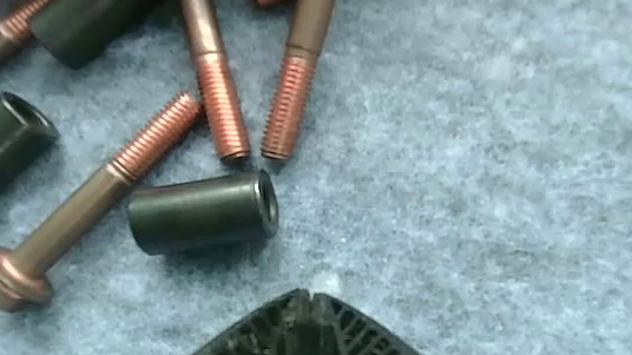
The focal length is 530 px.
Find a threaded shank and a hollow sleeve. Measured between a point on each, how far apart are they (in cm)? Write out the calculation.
Threaded shank: pixel (15, 26), depth ≈ 15.4 cm
Hollow sleeve: pixel (202, 214), depth ≈ 13.1 cm
Gap in the image plane ≈ 8.1 cm
Depth gap = 15.4 - 13.1 = 2.3 cm
Straight-line distance = √(gap in the image plane² + depth gap²) = √(8.1² + 2.3²) = 8.4 cm
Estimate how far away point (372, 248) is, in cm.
14.0
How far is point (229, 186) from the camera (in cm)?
13.1
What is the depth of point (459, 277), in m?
0.137
